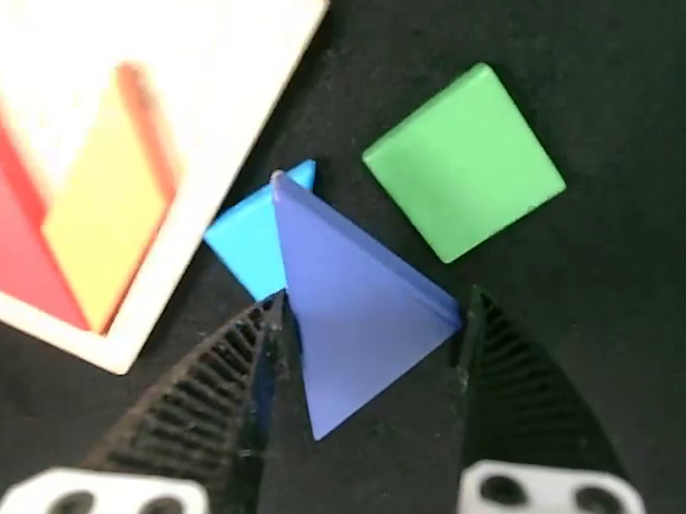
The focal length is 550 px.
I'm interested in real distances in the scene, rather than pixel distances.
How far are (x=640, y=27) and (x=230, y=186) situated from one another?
10.7 centimetres

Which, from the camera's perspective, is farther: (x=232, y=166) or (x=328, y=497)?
(x=328, y=497)

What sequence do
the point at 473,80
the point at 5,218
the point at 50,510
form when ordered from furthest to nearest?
1. the point at 5,218
2. the point at 473,80
3. the point at 50,510

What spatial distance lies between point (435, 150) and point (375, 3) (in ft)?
0.121

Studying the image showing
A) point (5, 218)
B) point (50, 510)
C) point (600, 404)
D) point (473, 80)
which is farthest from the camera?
point (600, 404)

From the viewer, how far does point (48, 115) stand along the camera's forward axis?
0.136 meters

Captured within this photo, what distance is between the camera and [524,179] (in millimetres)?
134

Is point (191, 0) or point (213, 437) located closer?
point (213, 437)

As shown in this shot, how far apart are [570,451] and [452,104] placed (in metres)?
0.078

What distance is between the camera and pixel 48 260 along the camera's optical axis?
0.495 feet

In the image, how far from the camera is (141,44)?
0.424 ft

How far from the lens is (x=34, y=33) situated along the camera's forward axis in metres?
0.128

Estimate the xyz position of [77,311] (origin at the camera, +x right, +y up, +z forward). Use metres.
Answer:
(-0.075, -0.015, 0.157)

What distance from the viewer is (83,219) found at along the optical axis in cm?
14.7

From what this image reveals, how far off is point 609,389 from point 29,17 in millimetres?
189

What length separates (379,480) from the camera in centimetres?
19.1

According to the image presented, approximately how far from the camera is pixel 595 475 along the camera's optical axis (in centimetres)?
8.0

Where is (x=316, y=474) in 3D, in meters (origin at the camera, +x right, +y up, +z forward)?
(-0.009, -0.073, 0.189)

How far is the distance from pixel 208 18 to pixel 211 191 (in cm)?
4.2

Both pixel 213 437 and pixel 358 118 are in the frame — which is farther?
pixel 358 118

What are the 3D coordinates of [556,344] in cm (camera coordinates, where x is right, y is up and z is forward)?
(6.4, -2.6, 16.7)

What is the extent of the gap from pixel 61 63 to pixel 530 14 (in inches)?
4.39

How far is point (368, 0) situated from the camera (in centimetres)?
12.6
